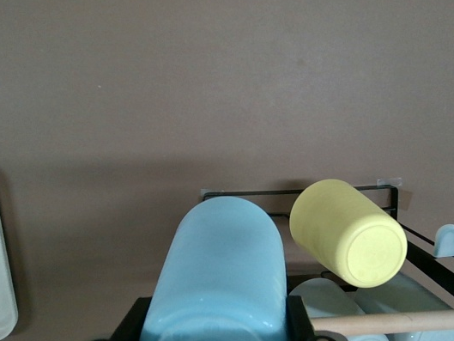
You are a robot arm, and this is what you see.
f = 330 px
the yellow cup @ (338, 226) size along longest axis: 4 inches
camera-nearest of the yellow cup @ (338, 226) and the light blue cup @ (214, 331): the light blue cup
